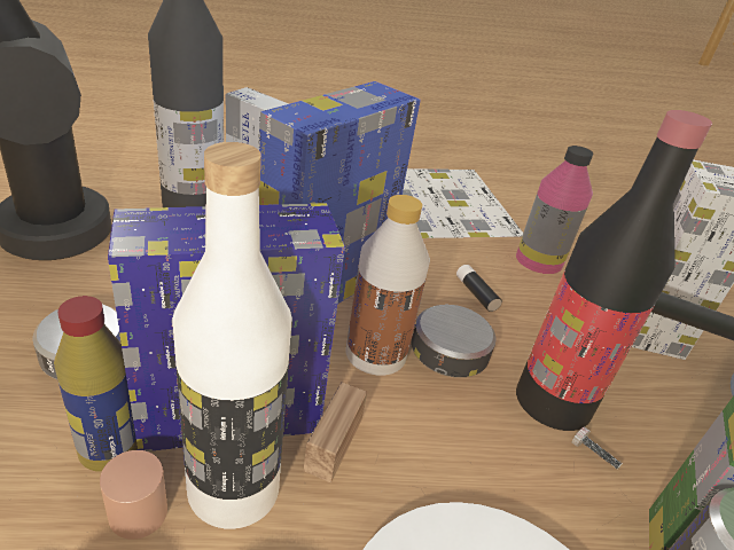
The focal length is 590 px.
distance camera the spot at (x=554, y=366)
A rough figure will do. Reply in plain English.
It's about 555 mm away.

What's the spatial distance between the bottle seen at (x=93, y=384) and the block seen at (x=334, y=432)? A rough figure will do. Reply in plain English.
That's roughly 196 mm.

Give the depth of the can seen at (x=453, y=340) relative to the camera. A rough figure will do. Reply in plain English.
Somewhere near 618 mm.

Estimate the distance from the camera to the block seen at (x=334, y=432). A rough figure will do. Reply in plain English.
The depth is 496 mm.

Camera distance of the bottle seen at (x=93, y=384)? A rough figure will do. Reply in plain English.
Roughly 418 mm.

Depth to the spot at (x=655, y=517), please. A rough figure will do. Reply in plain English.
The camera is 510 mm from the spot at (x=655, y=517).

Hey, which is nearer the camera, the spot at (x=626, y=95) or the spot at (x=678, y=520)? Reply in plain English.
The closer one is the spot at (x=678, y=520).

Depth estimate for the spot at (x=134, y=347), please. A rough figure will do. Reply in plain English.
Around 426 mm.

